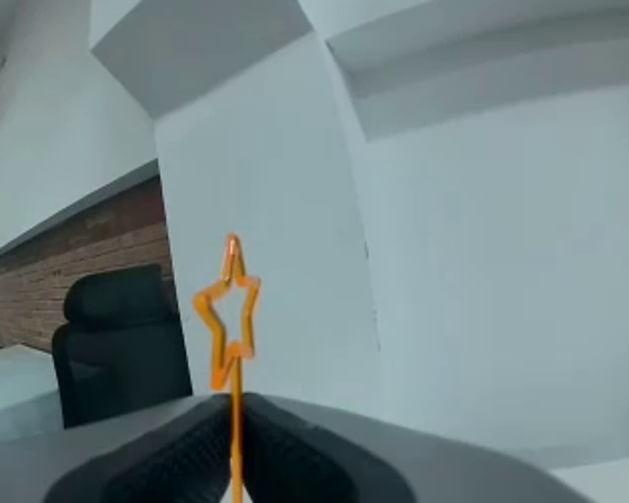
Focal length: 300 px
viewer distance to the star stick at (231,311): 21.0 inches
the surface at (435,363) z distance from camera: 23.4 inches
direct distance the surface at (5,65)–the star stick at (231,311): 94.3 inches
